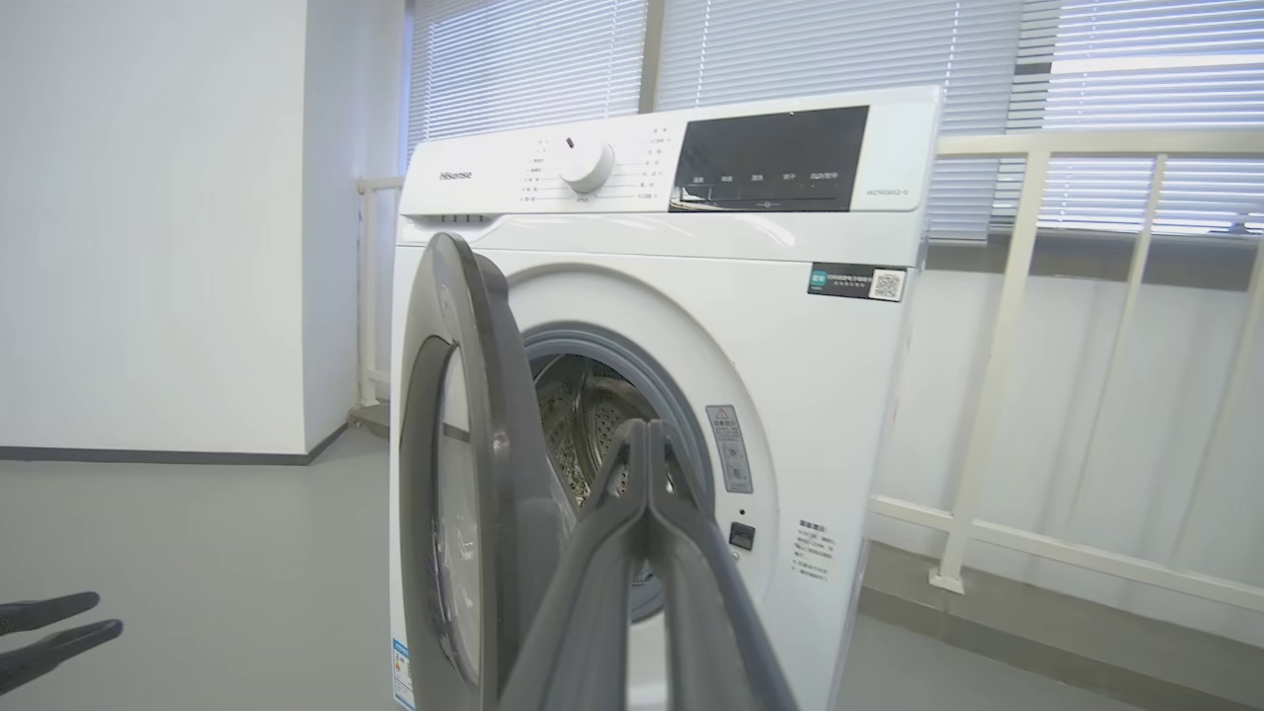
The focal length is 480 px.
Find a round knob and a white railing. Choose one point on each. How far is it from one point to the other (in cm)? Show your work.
Round knob: pixel (590, 156), depth ≈ 42.1 cm
White railing: pixel (1156, 144), depth ≈ 75.6 cm
Difference across the image ≈ 93.1 cm
Depth difference = 75.6 - 42.1 = 33.5 cm
Straight-line distance = √(difference across the image² + depth difference²) = √(93.1² + 33.5²) = 98.9 cm
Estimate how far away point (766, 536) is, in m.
0.402
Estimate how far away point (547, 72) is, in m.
1.367
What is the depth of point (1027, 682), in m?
0.792
